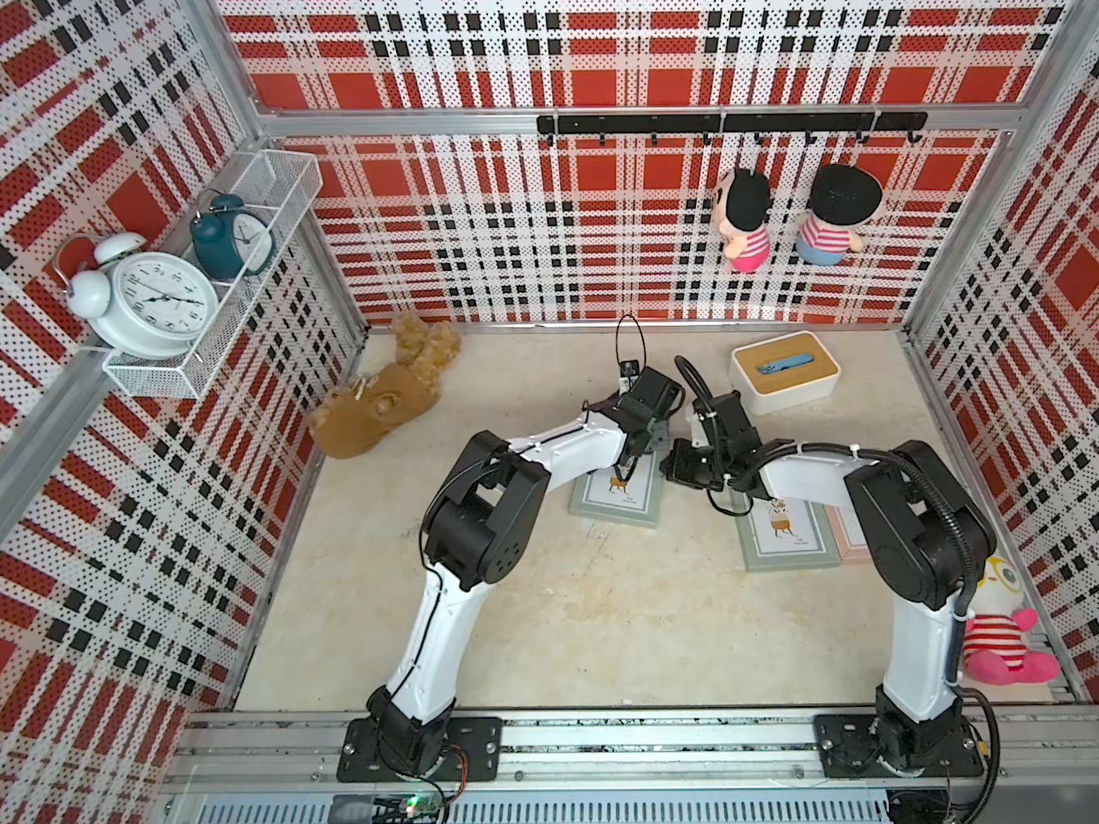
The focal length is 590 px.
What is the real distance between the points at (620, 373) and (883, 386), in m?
0.547
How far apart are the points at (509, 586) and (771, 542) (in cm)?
41.3
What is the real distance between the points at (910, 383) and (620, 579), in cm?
69.3
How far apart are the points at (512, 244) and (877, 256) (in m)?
0.717
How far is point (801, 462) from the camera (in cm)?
66.7
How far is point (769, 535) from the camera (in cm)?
93.5
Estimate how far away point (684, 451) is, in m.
0.905
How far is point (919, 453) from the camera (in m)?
0.563
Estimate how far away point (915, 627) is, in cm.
57.3
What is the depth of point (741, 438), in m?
0.807
